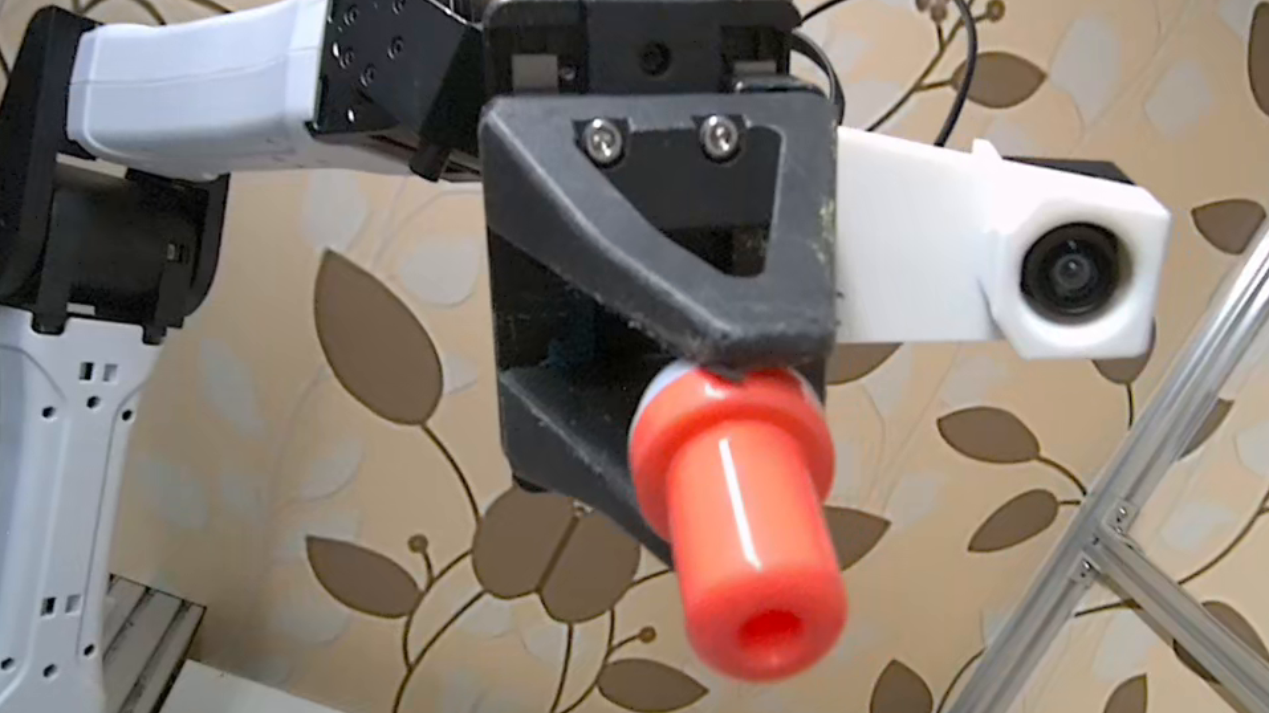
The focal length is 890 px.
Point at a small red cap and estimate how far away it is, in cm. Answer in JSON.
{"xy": [731, 444], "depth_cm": 10.6}
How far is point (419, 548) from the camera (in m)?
0.842
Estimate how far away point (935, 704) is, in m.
0.987
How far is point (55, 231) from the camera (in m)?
0.407
